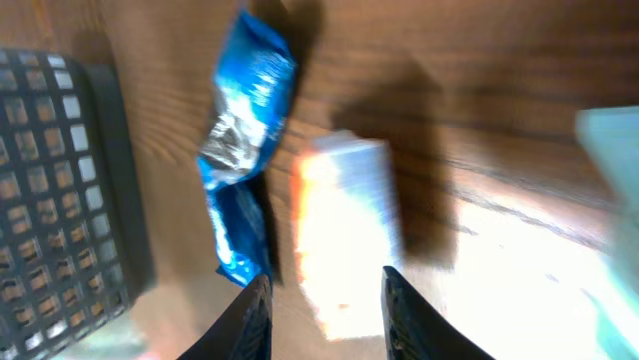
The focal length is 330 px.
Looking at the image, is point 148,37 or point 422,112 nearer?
point 422,112

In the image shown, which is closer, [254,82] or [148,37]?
[254,82]

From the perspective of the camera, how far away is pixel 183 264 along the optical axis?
1.224 ft

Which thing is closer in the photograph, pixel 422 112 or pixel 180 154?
pixel 422 112

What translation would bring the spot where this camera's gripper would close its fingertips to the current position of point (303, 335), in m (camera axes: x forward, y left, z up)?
(0.135, 0.009, -0.076)

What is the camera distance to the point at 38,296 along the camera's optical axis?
353mm

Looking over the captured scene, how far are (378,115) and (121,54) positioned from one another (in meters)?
0.337

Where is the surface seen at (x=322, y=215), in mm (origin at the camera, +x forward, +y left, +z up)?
(117, -2, -13)

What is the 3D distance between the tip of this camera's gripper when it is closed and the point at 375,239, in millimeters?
34

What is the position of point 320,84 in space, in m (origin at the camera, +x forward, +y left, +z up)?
(0.161, -0.002, 0.047)

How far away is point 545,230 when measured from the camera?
108 millimetres

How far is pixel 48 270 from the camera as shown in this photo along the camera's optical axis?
0.355 meters

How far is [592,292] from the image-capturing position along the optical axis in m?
0.103

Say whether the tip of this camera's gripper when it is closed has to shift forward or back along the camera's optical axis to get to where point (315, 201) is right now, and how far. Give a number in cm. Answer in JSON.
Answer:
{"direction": "forward", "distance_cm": 2.2}

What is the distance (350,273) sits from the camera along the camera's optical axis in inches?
4.69

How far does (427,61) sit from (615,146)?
0.207ft

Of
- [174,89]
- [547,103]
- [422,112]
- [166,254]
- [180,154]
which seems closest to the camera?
[547,103]

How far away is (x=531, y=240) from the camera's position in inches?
4.38

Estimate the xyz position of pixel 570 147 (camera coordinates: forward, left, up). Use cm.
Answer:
(9.7, -7.7, 0.9)

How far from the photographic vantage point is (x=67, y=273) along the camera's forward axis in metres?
0.370

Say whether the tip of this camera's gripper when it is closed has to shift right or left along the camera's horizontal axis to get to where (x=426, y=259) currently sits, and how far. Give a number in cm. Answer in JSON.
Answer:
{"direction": "right", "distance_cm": 4.9}

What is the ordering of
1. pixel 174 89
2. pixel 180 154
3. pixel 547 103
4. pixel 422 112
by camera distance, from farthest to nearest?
pixel 180 154 > pixel 174 89 > pixel 422 112 > pixel 547 103

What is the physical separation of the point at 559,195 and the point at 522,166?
0.014m

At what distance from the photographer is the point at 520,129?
4.16 inches

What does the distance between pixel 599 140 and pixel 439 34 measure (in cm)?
6.0

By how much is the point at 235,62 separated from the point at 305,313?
0.165 meters
